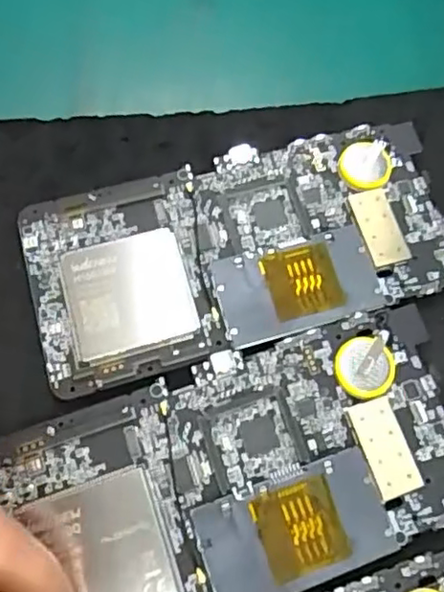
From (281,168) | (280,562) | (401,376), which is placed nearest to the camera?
(280,562)

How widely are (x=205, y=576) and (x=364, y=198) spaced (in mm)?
139

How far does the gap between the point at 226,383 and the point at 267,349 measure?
0.018 metres

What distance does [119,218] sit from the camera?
9.09 inches

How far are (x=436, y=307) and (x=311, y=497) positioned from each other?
0.081 metres

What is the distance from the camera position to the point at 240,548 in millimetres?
193

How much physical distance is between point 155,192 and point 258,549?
127 millimetres

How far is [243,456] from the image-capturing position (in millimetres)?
204

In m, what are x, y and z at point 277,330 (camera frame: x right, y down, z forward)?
(0.019, 0.012, 0.215)

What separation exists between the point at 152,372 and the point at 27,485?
0.052 metres

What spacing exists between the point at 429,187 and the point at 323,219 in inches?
1.77

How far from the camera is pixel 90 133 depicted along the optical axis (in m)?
0.249

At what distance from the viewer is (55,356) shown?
21.5cm

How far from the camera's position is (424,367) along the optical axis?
0.214 meters

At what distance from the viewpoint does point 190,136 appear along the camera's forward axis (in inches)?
9.84

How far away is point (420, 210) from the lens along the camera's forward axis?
235mm

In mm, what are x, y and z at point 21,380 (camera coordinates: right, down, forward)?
(-68, 28, 215)

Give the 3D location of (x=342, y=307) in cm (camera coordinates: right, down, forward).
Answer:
(4.2, 0.4, 21.8)

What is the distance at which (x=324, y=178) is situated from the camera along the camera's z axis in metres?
0.237

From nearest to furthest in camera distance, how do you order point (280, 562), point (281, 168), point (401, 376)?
point (280, 562), point (401, 376), point (281, 168)

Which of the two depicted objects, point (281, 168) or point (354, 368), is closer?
point (354, 368)

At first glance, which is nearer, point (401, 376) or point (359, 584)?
point (359, 584)
